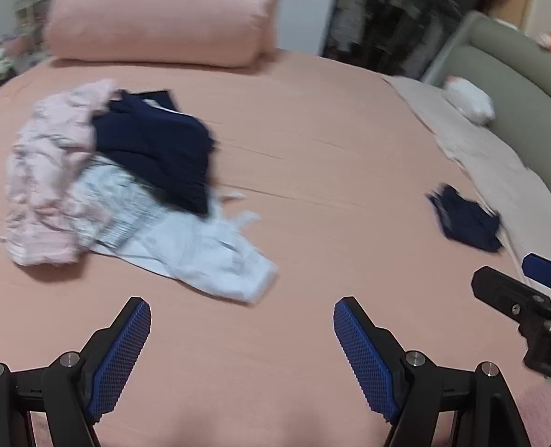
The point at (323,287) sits 37.2 centimeters from the camera.
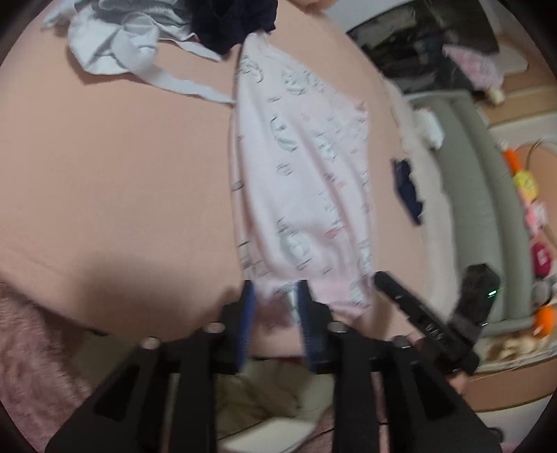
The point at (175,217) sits 12.9 centimeters from the camera.
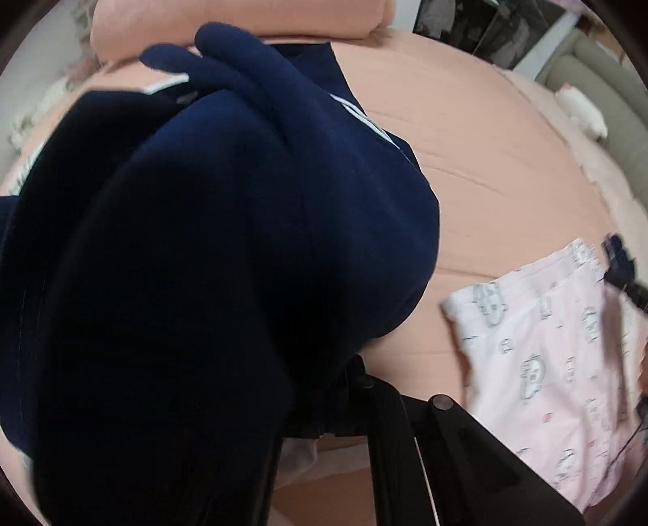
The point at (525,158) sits 25.5 centimeters from the camera.
